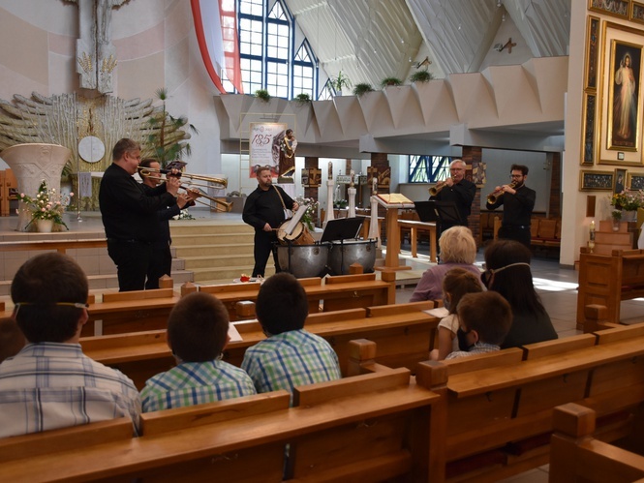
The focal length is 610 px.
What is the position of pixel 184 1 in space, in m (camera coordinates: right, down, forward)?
(-3.67, -6.42, 16.16)

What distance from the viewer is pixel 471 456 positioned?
219 centimetres

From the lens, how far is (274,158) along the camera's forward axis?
1448 centimetres

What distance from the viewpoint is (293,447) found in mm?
1656

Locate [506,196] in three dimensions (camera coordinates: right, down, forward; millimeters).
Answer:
(1973, -475, 6483)

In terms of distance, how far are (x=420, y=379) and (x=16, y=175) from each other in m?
7.96

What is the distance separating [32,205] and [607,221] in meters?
9.29

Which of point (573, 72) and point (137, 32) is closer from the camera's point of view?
point (573, 72)

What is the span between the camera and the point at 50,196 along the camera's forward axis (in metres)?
8.08

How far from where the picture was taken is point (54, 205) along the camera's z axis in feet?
26.3

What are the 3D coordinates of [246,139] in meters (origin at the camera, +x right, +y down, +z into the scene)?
(-2.19, -2.94, 17.51)

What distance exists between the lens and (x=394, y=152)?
16925 millimetres

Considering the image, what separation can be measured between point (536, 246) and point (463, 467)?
521 inches

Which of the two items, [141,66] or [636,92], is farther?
[141,66]

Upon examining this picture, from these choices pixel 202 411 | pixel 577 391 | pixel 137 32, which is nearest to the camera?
pixel 202 411

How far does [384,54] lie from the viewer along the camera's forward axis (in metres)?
19.3

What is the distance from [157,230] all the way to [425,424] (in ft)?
9.77

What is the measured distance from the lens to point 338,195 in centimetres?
2282

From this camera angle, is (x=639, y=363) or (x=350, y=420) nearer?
(x=350, y=420)

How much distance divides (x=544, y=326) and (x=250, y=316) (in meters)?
1.36

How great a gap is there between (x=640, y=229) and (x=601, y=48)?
3.32 metres

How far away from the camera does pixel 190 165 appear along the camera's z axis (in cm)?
1648

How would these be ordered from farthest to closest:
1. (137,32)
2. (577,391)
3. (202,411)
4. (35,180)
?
1. (137,32)
2. (35,180)
3. (577,391)
4. (202,411)
